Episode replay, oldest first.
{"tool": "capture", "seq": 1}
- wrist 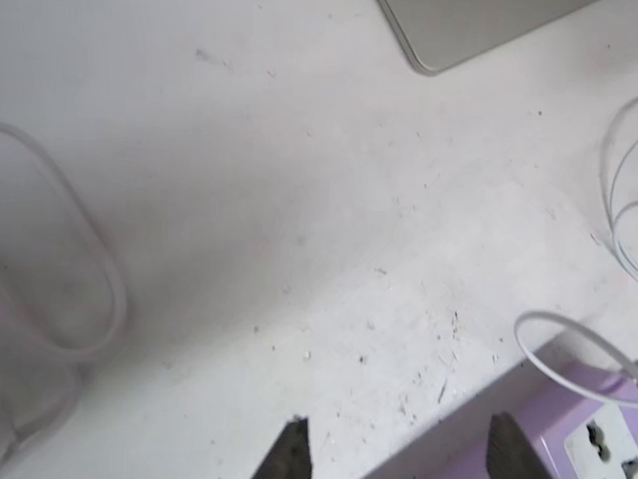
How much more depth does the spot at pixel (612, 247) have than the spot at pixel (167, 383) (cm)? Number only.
3.4

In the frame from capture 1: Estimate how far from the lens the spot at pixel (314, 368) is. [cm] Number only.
20.7

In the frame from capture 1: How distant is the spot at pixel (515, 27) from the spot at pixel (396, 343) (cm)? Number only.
17.8

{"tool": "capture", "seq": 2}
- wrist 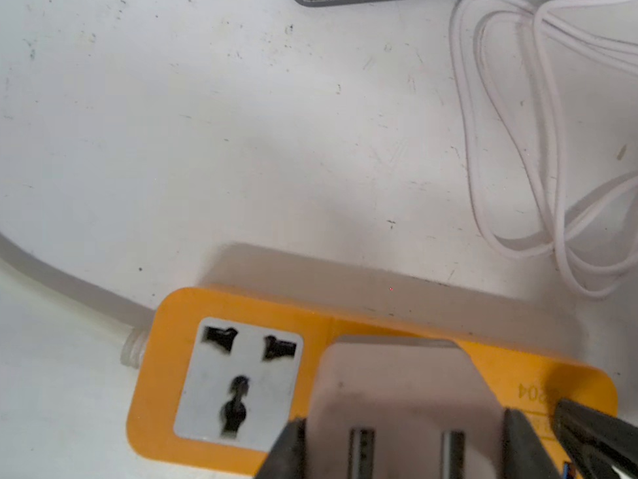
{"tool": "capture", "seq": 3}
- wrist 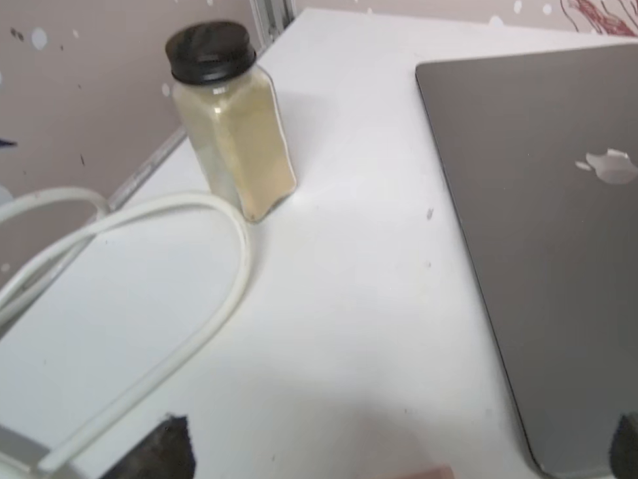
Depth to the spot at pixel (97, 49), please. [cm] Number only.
35.7

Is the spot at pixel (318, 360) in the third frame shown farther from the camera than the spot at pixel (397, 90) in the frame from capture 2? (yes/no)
yes

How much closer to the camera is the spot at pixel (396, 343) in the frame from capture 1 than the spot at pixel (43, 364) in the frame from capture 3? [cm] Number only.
4.2

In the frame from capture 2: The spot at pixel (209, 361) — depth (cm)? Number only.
15.2

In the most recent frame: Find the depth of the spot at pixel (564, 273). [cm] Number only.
21.5

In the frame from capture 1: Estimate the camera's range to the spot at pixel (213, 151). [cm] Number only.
21.2

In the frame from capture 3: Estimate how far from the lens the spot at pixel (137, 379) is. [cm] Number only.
23.9

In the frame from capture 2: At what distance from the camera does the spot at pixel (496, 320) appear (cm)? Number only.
17.7

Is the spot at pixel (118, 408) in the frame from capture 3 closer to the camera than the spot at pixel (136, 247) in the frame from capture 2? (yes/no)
no

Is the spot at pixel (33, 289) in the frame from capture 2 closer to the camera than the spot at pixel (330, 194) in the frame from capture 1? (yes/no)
yes

